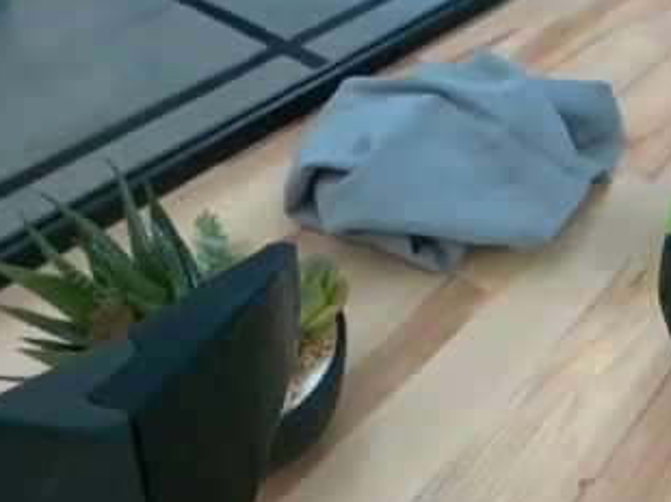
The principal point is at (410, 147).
Estimate the offset from the camera to the potted plant in meters, expressed along x forward, y left, z up.
0.284, 0.125, -0.060
